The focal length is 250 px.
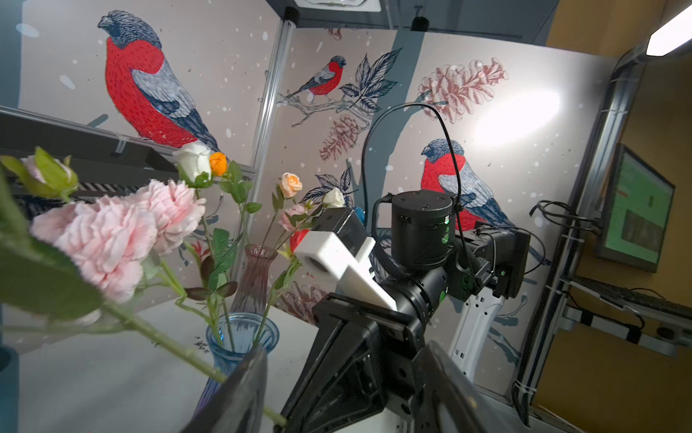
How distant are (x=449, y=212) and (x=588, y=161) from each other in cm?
70.0

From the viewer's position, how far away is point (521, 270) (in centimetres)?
44.0

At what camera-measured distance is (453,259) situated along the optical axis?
0.898ft

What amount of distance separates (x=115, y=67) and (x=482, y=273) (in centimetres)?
77.1

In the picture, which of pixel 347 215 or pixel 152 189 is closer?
pixel 347 215

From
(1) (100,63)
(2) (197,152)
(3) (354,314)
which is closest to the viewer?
(3) (354,314)

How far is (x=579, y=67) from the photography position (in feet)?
2.163

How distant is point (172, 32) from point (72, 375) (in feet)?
2.346

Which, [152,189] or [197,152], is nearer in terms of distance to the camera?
[152,189]

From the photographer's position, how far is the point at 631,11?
2.119 feet

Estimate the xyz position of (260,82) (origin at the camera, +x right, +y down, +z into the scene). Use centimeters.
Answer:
(-31.1, -45.7, 89.0)

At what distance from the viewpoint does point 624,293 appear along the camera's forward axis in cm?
54.7

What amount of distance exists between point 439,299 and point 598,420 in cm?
88.9

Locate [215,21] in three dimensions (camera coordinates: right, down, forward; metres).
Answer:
(-0.370, -0.513, 0.683)

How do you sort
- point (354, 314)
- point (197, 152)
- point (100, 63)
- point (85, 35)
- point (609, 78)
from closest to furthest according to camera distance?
point (354, 314) < point (197, 152) < point (85, 35) < point (100, 63) < point (609, 78)

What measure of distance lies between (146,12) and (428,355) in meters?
0.803

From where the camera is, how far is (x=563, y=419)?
729 mm

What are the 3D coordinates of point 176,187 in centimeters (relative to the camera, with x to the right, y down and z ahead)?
(-16.1, -2.6, 23.4)

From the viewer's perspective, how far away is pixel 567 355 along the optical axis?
0.725 metres

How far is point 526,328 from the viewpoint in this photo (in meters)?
0.723

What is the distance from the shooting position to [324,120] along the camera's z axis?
863 mm

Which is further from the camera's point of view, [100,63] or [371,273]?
[100,63]

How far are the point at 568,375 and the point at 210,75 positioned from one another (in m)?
1.315
